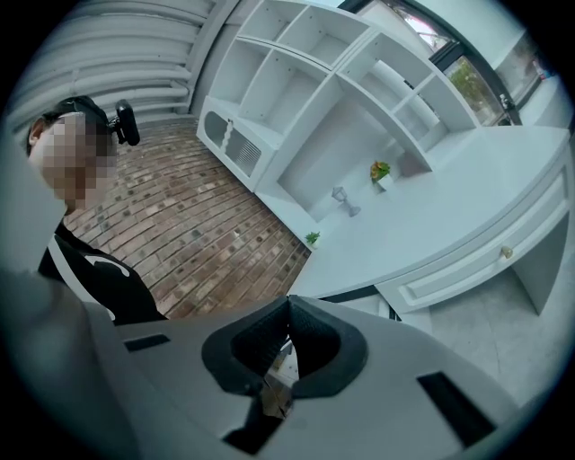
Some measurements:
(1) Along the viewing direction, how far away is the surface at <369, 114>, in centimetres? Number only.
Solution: 52.7
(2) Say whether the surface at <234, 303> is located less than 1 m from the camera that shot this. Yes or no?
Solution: yes
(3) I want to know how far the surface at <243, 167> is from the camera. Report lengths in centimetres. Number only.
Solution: 71.3
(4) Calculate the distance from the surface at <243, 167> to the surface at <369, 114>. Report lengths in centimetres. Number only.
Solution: 75.3
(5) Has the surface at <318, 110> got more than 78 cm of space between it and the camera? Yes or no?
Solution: no
